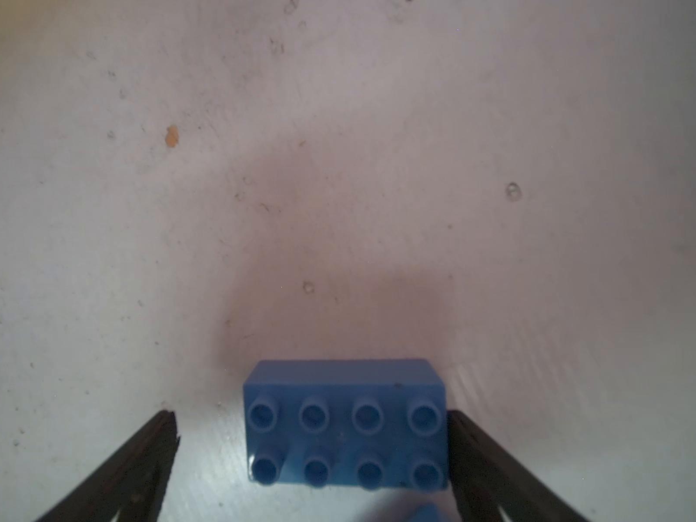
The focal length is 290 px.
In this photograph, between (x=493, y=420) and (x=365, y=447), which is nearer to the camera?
(x=365, y=447)

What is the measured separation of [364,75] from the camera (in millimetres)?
106

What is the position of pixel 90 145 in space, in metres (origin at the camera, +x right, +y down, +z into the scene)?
(-0.104, -0.044, 0.104)

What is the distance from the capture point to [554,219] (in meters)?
0.11

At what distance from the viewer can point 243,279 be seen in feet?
0.36

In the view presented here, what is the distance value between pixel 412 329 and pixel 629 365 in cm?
7.1

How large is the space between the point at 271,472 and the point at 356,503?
4.5 cm

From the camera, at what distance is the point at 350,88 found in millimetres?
106

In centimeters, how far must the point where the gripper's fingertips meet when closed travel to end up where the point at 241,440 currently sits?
3.8

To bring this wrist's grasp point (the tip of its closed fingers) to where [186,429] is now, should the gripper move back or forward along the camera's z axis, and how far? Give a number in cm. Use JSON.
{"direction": "forward", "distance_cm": 1.8}

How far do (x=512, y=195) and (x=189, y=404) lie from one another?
141 millimetres

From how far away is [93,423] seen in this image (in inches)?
4.34

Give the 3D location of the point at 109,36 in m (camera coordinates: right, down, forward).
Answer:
(-0.094, -0.083, 0.103)

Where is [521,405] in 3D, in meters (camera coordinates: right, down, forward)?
(0.060, 0.048, 0.113)

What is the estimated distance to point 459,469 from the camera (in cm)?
9.1

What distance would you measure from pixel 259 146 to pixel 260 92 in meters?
0.02

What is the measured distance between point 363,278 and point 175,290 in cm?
7.4

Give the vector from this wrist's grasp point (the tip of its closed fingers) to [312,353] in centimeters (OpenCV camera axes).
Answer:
(0.1, -1.7, 1.8)

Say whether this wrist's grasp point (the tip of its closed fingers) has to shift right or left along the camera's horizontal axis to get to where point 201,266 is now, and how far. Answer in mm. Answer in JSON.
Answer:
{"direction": "left", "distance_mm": 43}

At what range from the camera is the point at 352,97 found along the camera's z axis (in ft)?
0.35

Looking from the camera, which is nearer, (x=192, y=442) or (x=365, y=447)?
(x=365, y=447)

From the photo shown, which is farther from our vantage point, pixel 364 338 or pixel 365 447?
pixel 364 338

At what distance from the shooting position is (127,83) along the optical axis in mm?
104

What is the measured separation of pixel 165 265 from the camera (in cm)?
10.8

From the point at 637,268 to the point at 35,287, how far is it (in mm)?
226
